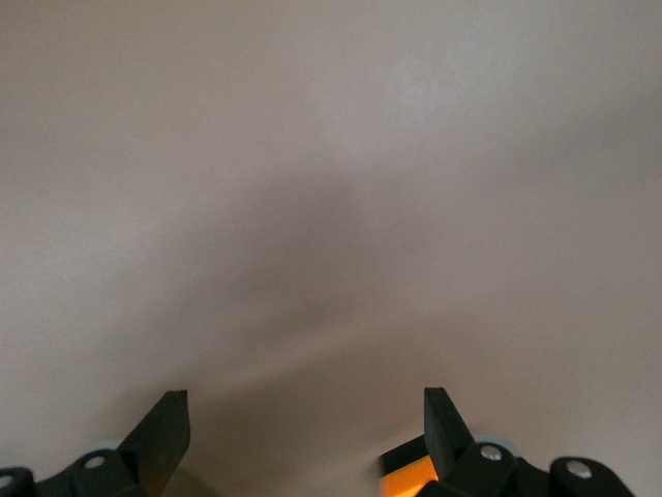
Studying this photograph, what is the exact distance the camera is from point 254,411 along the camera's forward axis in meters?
0.446

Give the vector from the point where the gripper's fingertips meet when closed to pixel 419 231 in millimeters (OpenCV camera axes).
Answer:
(94, -78, 223)

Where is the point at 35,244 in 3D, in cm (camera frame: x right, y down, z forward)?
(-30.6, -0.5, 40.8)

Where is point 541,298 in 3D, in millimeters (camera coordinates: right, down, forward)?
(208, 49, 399)

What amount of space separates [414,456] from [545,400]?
0.154 m

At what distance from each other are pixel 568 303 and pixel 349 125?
280 mm

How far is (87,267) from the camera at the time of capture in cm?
41.1

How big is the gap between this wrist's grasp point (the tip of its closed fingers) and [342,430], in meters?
0.317

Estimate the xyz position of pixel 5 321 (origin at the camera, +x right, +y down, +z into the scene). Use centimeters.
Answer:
(-35.6, 7.7, 43.0)

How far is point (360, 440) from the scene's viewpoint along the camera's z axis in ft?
1.474

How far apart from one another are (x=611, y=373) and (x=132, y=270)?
1.676ft

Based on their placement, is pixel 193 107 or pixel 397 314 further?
pixel 397 314

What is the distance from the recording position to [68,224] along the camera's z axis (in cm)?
40.1

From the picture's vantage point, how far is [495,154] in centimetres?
36.6

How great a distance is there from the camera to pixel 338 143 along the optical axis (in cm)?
36.9

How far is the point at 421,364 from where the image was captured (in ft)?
1.387

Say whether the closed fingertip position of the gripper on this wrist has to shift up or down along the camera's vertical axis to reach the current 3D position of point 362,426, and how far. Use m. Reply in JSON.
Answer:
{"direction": "down", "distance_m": 0.136}

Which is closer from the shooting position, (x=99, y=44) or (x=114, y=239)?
(x=99, y=44)

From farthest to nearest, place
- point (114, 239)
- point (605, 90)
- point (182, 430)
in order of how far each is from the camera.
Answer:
point (114, 239) > point (605, 90) > point (182, 430)

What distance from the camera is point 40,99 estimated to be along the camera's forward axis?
1.218 ft

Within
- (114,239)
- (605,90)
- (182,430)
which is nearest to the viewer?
(182,430)

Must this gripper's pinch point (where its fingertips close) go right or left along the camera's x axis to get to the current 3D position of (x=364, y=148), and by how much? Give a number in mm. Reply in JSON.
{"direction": "right", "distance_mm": 39}

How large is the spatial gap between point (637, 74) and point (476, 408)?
1.161ft

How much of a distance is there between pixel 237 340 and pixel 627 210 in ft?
1.328

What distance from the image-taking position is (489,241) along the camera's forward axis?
387 mm

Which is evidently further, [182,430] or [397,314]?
[397,314]

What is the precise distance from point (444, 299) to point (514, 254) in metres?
0.081
